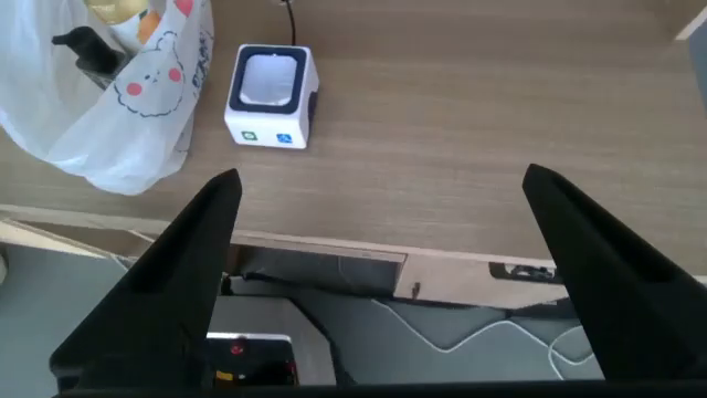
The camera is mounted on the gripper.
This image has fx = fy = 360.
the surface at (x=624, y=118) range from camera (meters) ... 0.43
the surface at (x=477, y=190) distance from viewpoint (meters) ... 0.40
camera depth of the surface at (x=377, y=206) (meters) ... 0.39
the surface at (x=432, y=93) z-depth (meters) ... 0.45
